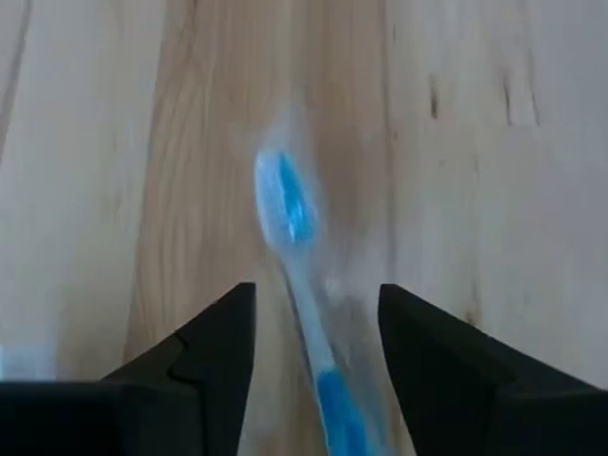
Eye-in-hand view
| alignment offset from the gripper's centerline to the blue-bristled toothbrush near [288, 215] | 0.3 in to the left, 0.6 in up |
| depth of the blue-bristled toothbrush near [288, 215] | 5.0 in |
